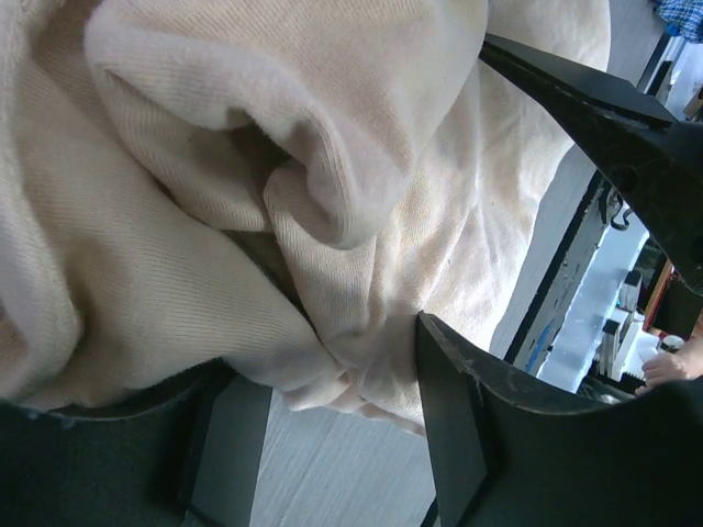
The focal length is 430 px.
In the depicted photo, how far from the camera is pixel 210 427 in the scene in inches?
3.16

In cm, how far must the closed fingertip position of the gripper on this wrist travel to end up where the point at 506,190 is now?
9.3

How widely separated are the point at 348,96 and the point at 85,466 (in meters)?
0.075

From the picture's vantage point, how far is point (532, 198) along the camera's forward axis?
0.648ft

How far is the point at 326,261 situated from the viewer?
4.05 inches

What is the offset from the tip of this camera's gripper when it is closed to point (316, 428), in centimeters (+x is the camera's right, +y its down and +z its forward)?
(-1.3, 5.8, 5.2)

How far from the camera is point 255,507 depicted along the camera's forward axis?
0.608 ft

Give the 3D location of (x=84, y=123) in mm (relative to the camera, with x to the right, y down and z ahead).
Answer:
(-51, -27, 81)

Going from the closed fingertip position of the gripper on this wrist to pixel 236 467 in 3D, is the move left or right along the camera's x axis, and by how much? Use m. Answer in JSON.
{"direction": "left", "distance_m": 0.024}

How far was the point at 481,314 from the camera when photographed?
183 mm

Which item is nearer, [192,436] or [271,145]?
[192,436]

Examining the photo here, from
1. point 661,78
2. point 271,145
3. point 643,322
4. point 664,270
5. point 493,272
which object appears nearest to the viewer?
point 271,145

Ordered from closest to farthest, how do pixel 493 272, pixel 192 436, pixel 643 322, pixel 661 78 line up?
1. pixel 192 436
2. pixel 493 272
3. pixel 661 78
4. pixel 643 322

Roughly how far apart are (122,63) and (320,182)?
0.126 ft

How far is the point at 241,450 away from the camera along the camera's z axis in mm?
103

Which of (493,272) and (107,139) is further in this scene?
(493,272)

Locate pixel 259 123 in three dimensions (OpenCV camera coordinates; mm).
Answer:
(-17, -25, 77)

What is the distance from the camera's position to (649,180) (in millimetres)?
129

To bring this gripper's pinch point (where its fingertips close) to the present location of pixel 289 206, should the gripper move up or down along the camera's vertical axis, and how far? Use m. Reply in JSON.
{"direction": "up", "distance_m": 0.031}

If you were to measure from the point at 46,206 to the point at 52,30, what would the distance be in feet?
0.107

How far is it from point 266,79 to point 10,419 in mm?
60

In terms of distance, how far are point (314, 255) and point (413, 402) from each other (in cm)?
7.1

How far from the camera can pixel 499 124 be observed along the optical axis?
0.562ft

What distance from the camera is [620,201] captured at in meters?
0.499

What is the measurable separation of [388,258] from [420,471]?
26.9 centimetres

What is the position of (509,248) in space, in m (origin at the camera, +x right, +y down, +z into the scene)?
(0.069, -0.008, 0.191)
